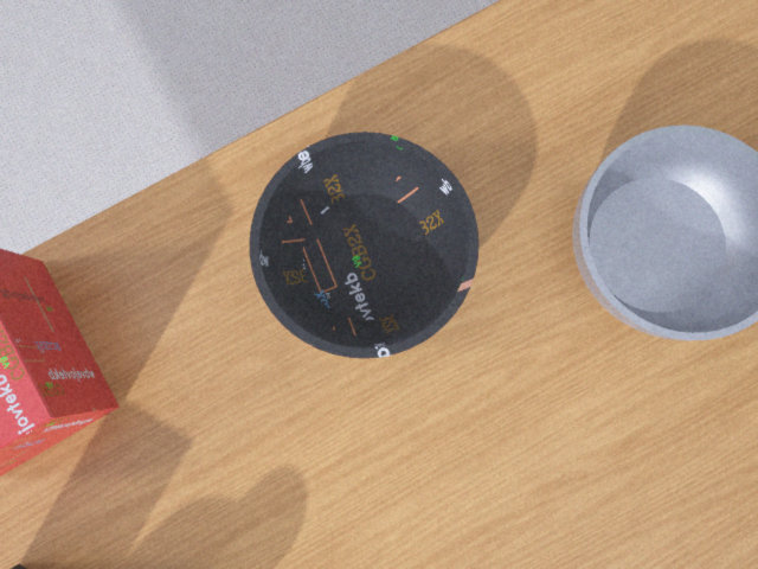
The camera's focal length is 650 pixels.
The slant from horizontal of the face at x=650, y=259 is 0°.
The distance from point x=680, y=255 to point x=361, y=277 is 15.3 cm.
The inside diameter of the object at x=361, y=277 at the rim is 9.0 cm.
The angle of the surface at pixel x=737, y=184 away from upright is 20°.
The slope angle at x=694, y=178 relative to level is 52°.
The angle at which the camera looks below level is 83°.
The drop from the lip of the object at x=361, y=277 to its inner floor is 3.5 cm.
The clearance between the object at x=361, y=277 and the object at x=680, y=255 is 4.4 cm.
